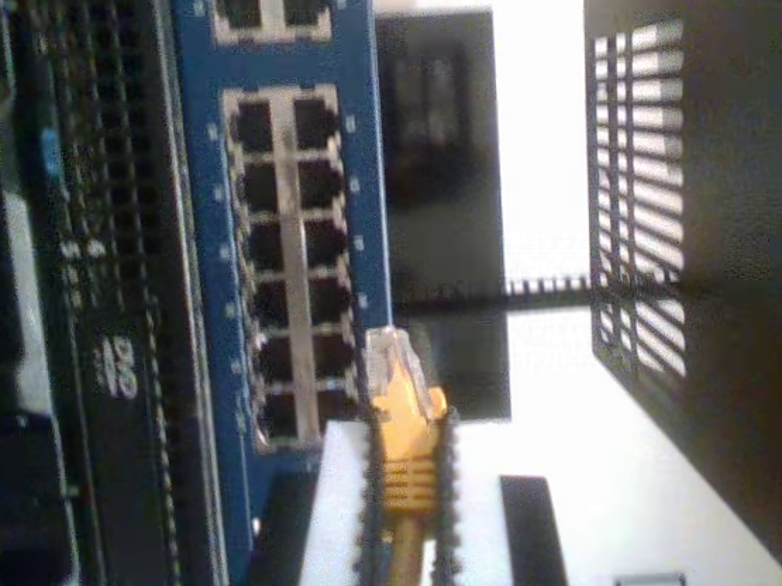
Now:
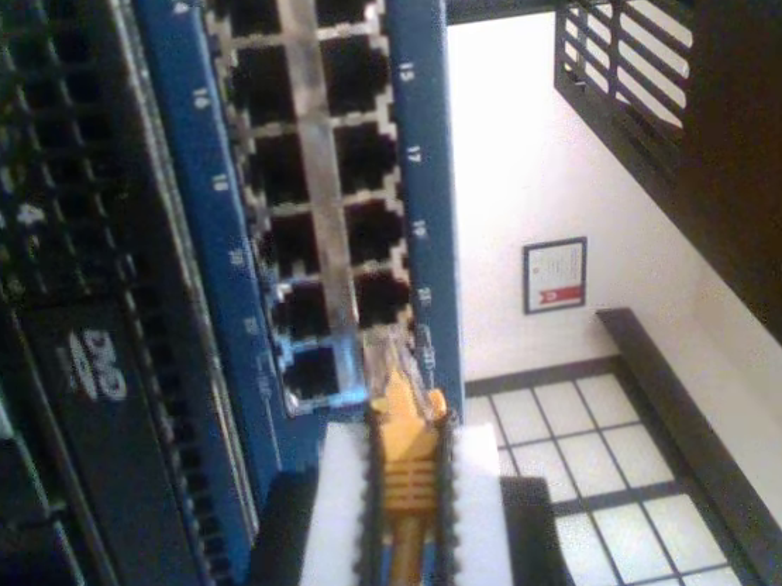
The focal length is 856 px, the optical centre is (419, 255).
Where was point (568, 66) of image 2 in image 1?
[605, 337]
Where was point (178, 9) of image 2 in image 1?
[210, 134]
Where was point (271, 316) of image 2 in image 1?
[250, 360]
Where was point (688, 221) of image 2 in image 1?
[692, 453]
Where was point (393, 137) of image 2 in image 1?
[344, 230]
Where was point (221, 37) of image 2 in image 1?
[236, 154]
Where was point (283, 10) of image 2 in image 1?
[276, 140]
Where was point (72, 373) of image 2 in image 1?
[102, 372]
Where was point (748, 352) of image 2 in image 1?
out of view
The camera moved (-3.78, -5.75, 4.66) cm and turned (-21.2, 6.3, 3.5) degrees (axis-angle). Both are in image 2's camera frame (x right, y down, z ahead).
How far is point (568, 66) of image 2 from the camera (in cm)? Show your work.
Match in image 1: (605, 337)
Lens distortion: small
With the camera's turn undone = (605, 337) rotated by (21.2, -6.3, -3.5) degrees = (507, 6)
Disparity in x = 507 - 568 = -61 px
Pixels from centre = 507 - 419 = 88 px
Depth = (focal length * move right - pixels from centre * move ahead) / disparity = (856 * (-3.78) - 88 * 4.66) / (-61) = (-3235.68 - 410.08) / (-61) = -3645.76 / (-61) = 59.8 cm
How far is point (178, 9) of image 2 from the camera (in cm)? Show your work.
Match in image 1: (210, 134)
Lens distortion: small
With the camera's turn undone = (210, 134) rotated by (21.2, -6.3, -3.5) degrees = (51, -217)
Disparity in y = -217 - 9 = -226 px
Pixels from centre = -217 - 255 = -472 px
Depth = (focal length * move down - pixels from centre * move ahead) / disparity = (856 * (-5.75) - (-472) * 4.66) / (-226) = (-4922 - (-2199.52)) / (-226) = -2722.48 / (-226) = 12.0 cm
